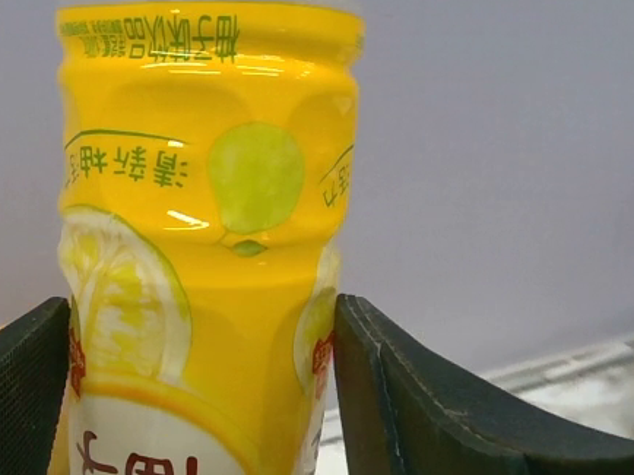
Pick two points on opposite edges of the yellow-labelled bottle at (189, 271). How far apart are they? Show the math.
Actual size: about 5.7 cm
Edges: (65, 271), (338, 271)
Apparent size = 338 - 65 = 273 px
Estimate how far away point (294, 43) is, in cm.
11.5
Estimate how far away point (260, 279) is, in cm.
12.1
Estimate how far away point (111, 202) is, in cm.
12.0
